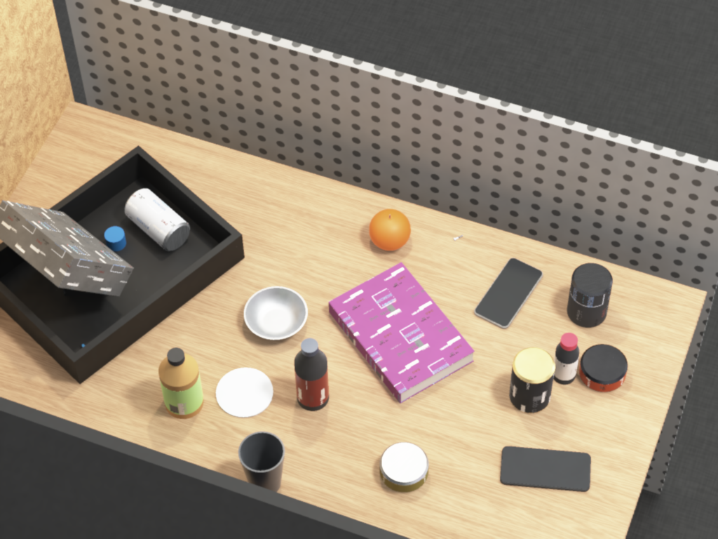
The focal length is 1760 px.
How far off is the spot at (192,402) from whoever took this picture?
10.2 feet

I want to know how far the bottle at (311,376) is from the camera.
10.0 feet

How far off is the box at (62,249) from whoever took this picture?
10.1 feet

How far away does the spot at (181,53) sit from the point where this was shot?
11.3 feet

Judging from the image, how far is the bottle at (311,376) from the phone at (545,469)?
1.4 feet

What distance is the phone at (545,469) from the camera at?
10.0 feet

I need to know if the spot at (688,184) is closer than 20 feet to the camera. Return a boolean.
True

